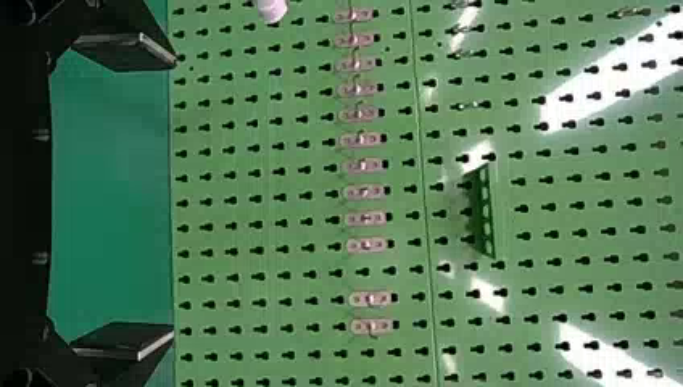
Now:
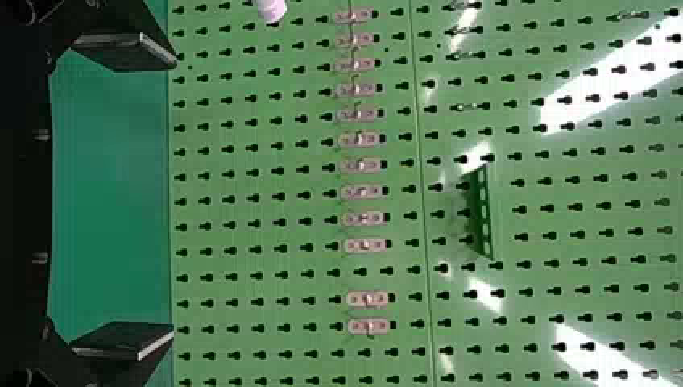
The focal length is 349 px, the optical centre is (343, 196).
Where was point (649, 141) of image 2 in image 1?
[652, 138]
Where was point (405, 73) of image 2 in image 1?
[406, 72]
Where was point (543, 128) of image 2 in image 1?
[544, 126]
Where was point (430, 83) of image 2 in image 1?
[431, 82]
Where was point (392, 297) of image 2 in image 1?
[395, 297]
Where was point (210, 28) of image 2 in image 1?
[210, 28]
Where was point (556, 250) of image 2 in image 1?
[558, 249]
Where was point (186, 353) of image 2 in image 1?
[187, 355]
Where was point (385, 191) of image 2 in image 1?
[387, 190]
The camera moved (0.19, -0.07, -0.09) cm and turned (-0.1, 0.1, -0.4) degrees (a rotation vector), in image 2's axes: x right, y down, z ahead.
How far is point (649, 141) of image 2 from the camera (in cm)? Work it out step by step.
In image 1: (652, 138)
Lens distortion: small
Corrected for the turn = (652, 138) rotated by (0.1, -0.1, 0.4) degrees = (651, 140)
Parallax in x = 651 - 649 = 2 px, too small to triangulate
Depth ≈ 62.8 cm
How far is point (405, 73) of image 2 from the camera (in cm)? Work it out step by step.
In image 1: (406, 72)
Lens distortion: small
Corrected for the turn = (406, 72) rotated by (0.1, -0.1, 0.4) degrees = (406, 72)
Parallax in x = 406 - 405 = 1 px, too small to triangulate
Depth ≈ 67.3 cm
